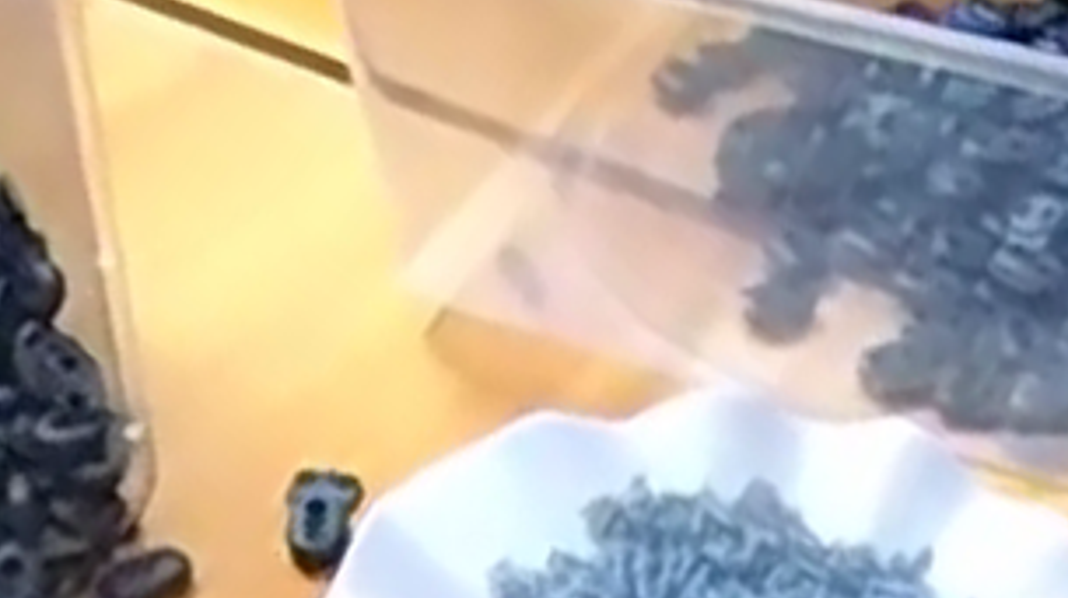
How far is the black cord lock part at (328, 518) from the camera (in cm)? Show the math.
Opposite edges: (323, 468), (323, 581)
Physical span ~ 2.8 cm
Span in the image = 581 - 468 = 113 px
Focal length ~ 2230 px
Depth = focal length * physical span / span in the image = 2230 * 2.8 / 113 = 55.3 cm
